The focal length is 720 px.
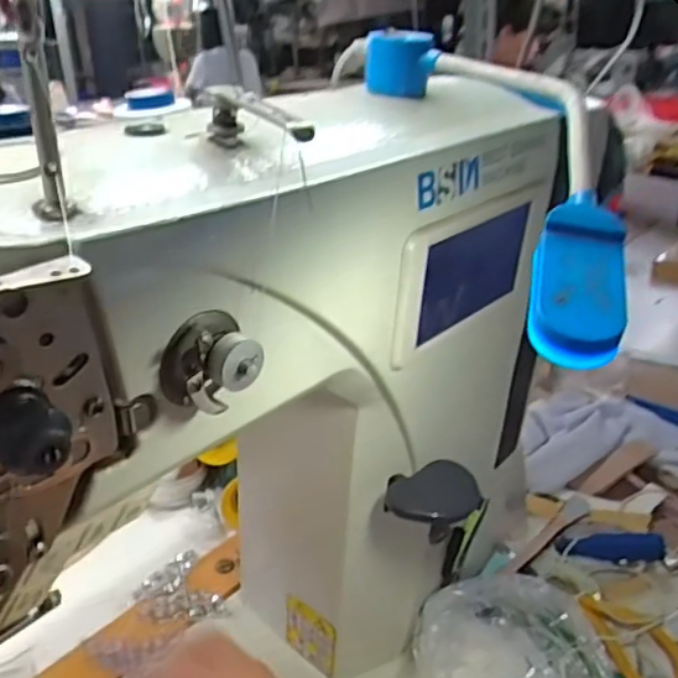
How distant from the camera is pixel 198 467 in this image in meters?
0.766

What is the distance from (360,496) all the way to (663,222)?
1.573 metres

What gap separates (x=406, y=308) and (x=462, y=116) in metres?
0.118

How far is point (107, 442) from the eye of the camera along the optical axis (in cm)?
26.4

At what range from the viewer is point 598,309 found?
0.213 metres

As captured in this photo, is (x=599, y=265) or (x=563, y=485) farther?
(x=563, y=485)

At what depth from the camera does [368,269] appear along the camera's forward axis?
34.5cm

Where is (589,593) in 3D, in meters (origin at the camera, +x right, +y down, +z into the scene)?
(0.209, 0.212, 0.596)

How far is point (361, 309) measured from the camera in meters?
0.352

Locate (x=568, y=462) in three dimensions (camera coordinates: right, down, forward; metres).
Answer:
(0.241, 0.129, 0.751)

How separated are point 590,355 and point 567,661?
0.389m

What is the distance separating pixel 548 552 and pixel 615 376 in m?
0.330

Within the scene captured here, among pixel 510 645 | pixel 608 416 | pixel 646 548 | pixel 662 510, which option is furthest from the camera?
pixel 608 416

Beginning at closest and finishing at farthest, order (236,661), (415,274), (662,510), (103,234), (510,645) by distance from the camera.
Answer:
(103,234), (415,274), (236,661), (510,645), (662,510)

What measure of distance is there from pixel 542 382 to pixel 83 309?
0.770m

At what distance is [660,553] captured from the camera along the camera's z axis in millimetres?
633

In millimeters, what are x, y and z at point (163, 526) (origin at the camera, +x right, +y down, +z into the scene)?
(-178, 191, 729)

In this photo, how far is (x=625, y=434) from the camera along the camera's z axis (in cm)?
78.2

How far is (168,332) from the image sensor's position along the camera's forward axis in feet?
0.876

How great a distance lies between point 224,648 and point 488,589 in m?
0.195

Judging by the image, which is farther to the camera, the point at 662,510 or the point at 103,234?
the point at 662,510

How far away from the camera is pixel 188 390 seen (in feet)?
0.889

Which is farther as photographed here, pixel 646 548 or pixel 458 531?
pixel 646 548
